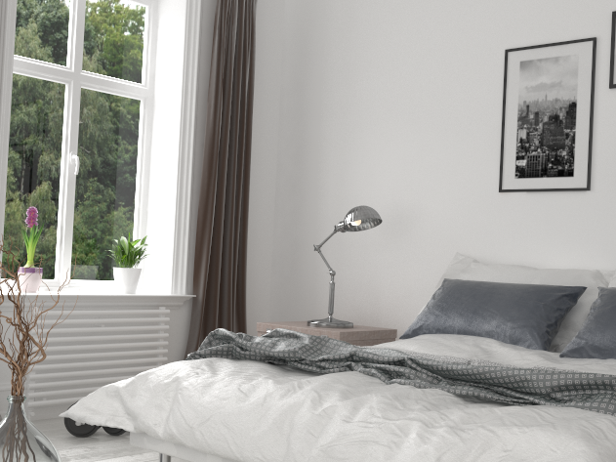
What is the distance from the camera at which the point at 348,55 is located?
5.68 meters

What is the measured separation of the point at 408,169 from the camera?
5291 mm

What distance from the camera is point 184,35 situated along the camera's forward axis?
552cm

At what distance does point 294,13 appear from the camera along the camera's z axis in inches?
238

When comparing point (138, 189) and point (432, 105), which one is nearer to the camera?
point (432, 105)

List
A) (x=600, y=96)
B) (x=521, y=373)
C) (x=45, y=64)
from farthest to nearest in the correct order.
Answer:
(x=45, y=64) → (x=600, y=96) → (x=521, y=373)

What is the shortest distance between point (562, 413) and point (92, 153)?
3807mm

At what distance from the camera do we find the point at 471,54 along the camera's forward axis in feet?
16.5

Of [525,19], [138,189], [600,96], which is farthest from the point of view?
[138,189]

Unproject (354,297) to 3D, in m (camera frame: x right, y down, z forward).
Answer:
(0.30, 0.42, 5.52)

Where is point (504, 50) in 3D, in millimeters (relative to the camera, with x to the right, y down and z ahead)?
(1116, -1027, 4879)

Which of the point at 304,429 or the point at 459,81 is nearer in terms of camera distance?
the point at 304,429

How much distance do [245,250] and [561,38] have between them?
94.3 inches

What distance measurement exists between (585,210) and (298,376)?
7.09ft

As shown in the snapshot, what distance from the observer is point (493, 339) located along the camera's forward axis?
4.02 m

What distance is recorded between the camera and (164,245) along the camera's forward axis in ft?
18.1

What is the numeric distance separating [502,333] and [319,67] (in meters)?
2.57

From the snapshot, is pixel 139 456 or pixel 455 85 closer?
pixel 139 456

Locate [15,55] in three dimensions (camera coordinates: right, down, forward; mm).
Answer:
(-1652, -993, 5035)

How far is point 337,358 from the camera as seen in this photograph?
3.15m

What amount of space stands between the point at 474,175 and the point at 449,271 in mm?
598

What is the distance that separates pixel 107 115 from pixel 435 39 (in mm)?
2083

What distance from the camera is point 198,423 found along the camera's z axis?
288 centimetres
